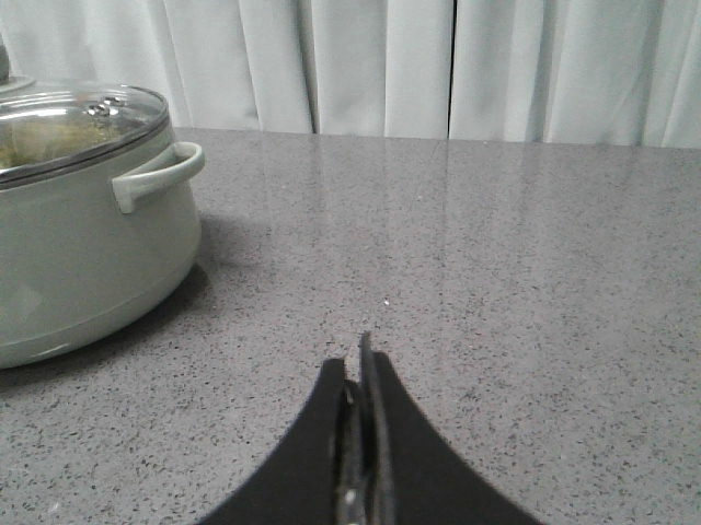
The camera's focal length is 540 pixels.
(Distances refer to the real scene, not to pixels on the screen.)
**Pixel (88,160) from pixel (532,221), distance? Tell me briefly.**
roughly 39.2 centimeters

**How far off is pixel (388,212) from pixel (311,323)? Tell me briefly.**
That's roughly 19.6 centimeters.

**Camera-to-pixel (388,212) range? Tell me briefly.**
55.8 centimeters from the camera.

